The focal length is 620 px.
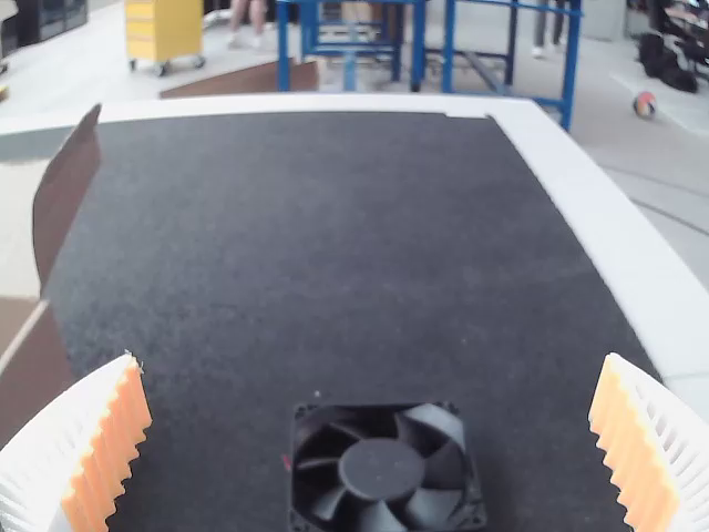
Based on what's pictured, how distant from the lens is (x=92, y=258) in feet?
1.74

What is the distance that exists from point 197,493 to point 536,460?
0.645ft

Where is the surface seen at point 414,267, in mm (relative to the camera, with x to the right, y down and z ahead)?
(45, -10, 527)

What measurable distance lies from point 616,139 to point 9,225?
13.506ft

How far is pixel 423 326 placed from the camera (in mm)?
453

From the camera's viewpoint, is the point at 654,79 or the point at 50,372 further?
the point at 654,79

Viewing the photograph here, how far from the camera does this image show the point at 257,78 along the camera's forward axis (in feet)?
11.14

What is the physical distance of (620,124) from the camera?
4143mm

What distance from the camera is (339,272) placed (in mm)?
518

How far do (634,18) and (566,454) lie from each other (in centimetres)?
885.1

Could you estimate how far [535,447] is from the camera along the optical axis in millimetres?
345

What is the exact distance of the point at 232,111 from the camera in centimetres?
96.0

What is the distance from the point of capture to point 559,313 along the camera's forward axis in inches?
18.52

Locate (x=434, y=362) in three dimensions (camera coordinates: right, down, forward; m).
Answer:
(0.049, 0.057, 0.416)

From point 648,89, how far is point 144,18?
511.0cm

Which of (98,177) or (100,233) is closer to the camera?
(100,233)

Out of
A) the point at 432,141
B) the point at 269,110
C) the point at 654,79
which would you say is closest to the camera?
the point at 432,141

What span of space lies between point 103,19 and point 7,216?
10.52 metres

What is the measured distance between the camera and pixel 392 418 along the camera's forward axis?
33.0 cm

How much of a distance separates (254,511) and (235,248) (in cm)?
29.6

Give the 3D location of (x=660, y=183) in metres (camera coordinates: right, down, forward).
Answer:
(1.745, -0.563, 3.146)

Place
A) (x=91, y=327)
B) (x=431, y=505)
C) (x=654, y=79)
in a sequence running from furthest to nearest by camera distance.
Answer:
1. (x=654, y=79)
2. (x=91, y=327)
3. (x=431, y=505)

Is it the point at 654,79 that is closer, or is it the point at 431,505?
the point at 431,505
